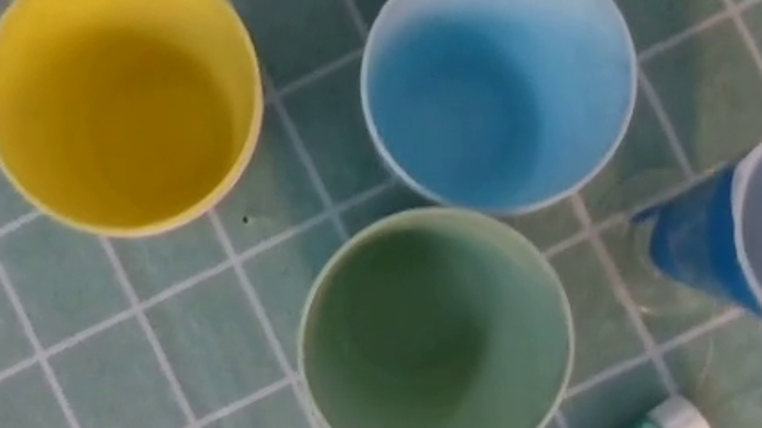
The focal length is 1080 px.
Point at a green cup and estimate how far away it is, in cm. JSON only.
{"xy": [436, 337], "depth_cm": 37.5}
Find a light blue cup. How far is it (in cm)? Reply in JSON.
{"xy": [501, 74], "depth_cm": 37.3}
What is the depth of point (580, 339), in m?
0.381
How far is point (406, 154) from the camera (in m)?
0.377
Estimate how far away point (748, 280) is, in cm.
27.0
